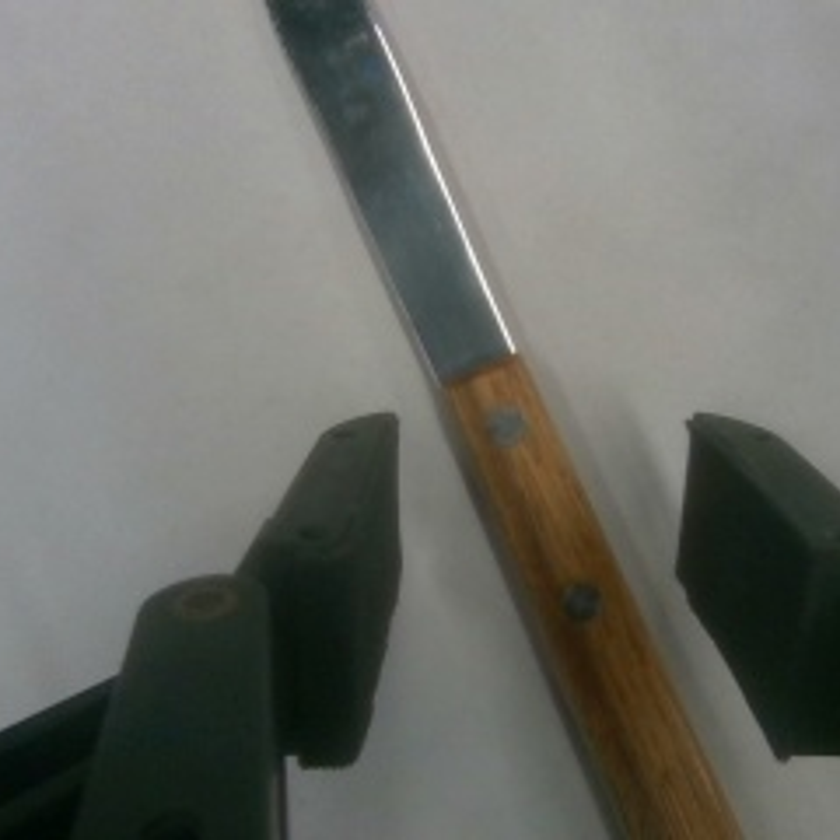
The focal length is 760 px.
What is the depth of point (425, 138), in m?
0.125
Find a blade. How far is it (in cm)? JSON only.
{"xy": [355, 85], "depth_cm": 12.4}
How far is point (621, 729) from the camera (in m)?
0.111
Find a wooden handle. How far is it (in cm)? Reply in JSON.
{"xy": [607, 673], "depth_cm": 11.1}
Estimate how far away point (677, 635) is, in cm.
12.1
